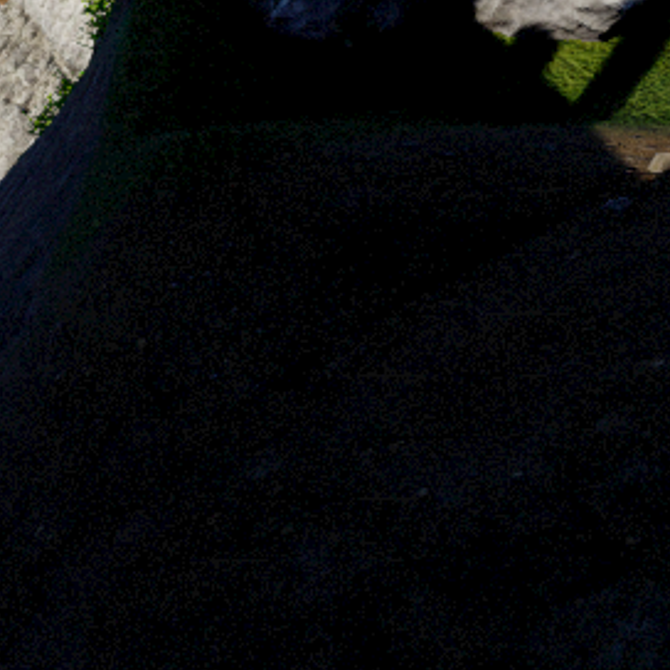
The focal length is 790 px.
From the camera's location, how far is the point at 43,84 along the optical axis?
65.1 feet

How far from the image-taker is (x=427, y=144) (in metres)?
5.99

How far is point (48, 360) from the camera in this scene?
18.3 ft

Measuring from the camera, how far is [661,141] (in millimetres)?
5887

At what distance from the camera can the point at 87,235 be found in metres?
6.43

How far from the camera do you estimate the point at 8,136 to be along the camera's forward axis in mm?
19467
